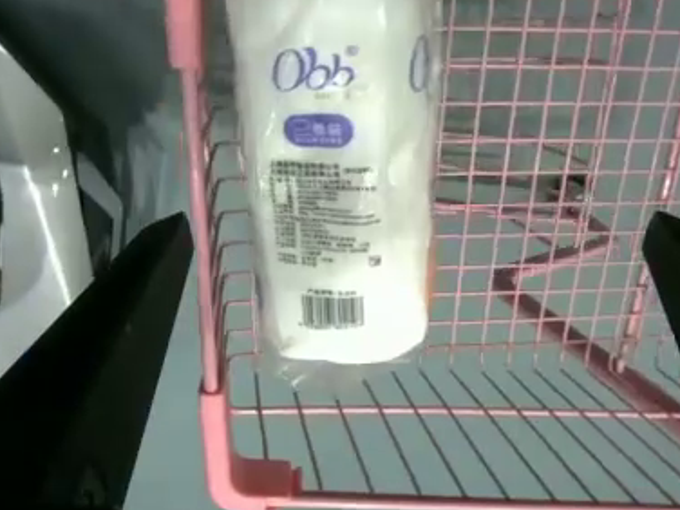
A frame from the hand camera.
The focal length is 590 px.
- depth reading for the white roll pack @ (x=331, y=163): 22.6 cm
- depth reading for pixel (x=382, y=326): 25.7 cm
- depth reading for pixel (x=6, y=51): 66.9 cm
- depth reading for pixel (x=395, y=118): 22.3 cm
- depth reading for pixel (x=301, y=252): 24.4 cm
- depth reading for pixel (x=393, y=228): 24.0 cm
